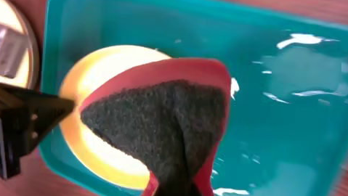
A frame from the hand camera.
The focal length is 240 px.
(1) The plate at (102, 152) and the red sponge at (165, 112): which of them is farther from the lens? Tell me briefly.
Solution: The plate sits farther back.
(2) Please tell me whether the spot at pixel (97, 20) or the spot at pixel (289, 51) is farther from the camera. Tell me briefly.
Solution: The spot at pixel (97, 20), by depth.
(3) How far is the spot at pixel (208, 109) from where the picture was taken? Round it. Tell me briefly.
Solution: 8 centimetres from the camera.
(4) Nearer to camera: the spot at pixel (33, 182), or the spot at pixel (141, 16)? Tell me briefly.
Solution: The nearer one is the spot at pixel (141, 16).
(5) Compute the depth of the spot at pixel (278, 66) in camera coordinates. Round it. Tell me briefly.
Solution: 26 centimetres or so.
(6) How far into the scene is the spot at pixel (57, 116), counting from the camera? Round it. Tell me briefly.
Solution: It's 28 centimetres away.
(7) Checking: how far is the plate at (102, 152) from the red sponge at (165, 112)? Round it. Tell me briefly.
Solution: 29 centimetres
